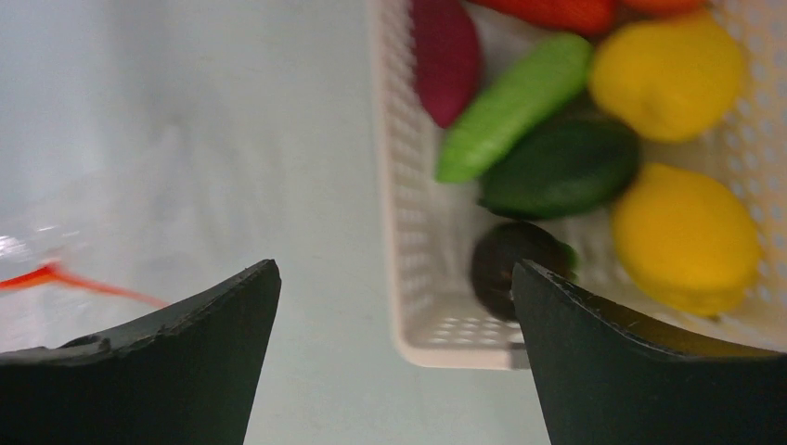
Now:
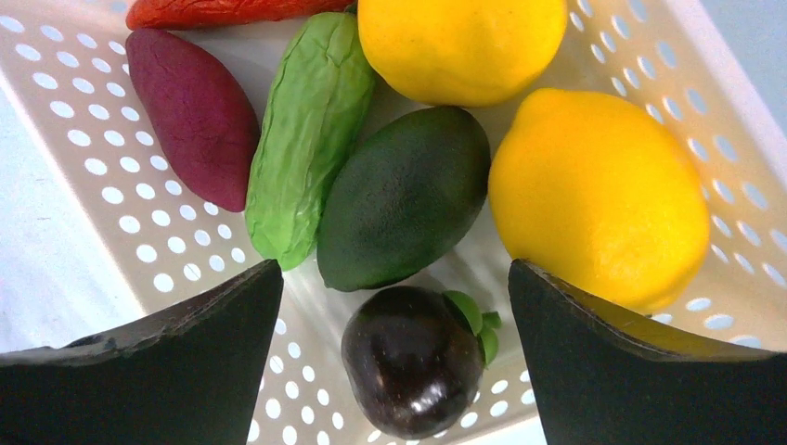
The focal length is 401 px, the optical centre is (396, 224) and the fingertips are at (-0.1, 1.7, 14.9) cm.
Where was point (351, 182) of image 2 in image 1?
[542, 144]
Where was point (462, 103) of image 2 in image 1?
[638, 129]
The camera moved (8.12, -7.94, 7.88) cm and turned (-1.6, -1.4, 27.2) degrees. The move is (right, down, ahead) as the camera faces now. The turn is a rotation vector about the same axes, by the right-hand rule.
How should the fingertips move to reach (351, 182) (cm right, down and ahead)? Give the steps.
Match in image 1: (542, 144)
Lens distortion: small
Corrected for the turn = (542, 144) rotated by (1.6, 1.4, -27.2) degrees = (498, 71)
Parallax in x = 498 - 351 = 147 px
Pixels from centre = 498 - 396 = 102 px
Depth = (focal length * move right - pixels from centre * move ahead) / parallax = (401 * 8.12 - 102 * 7.88) / 147 = (3256.12 - 803.76) / 147 = 2452.36 / 147 = 16.7 cm
Right of the camera = (x - centre x) * depth / focal length = (351 - 396) * 16.7 / 401 = -1.9 cm
Down from the camera = (y - centre y) * depth / focal length = (182 - 224) * 16.7 / 401 = -1.7 cm
From the fingertips = (right, down, depth) - fingertips = (-1.9, -1.7, 16.7) - (-0.1, 1.7, 14.9) = (-1.8, -3.4, 1.8) cm
Is that point where the fingertips would close? no
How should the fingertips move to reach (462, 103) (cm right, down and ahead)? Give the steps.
Match in image 1: (638, 129)
Lens distortion: small
Corrected for the turn = (638, 129) rotated by (1.6, 1.4, -27.2) degrees = (579, 11)
Parallax in x = 579 - 462 = 117 px
Pixels from centre = 579 - 396 = 183 px
Depth = (focal length * move right - pixels from centre * move ahead) / parallax = (401 * 8.12 - 183 * 7.88) / 117 = (3256.12 - 1442.04) / 117 = 1814.08 / 117 = 15.5 cm
Right of the camera = (x - centre x) * depth / focal length = (462 - 396) * 15.5 / 401 = 2.6 cm
Down from the camera = (y - centre y) * depth / focal length = (103 - 224) * 15.5 / 401 = -4.7 cm
From the fingertips = (right, down, depth) - fingertips = (2.6, -4.7, 15.5) - (-0.1, 1.7, 14.9) = (2.7, -6.4, 0.6) cm
Is that point where the fingertips would close? no
